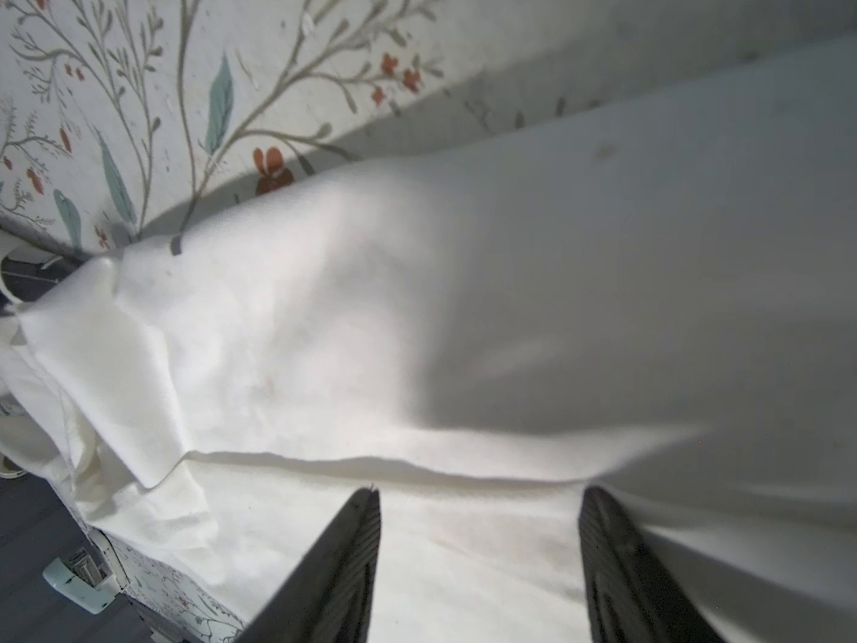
| nearest to tool tip (the floral worktop covering at x=157, y=68 vs the cloth at x=828, y=374) | The cloth |
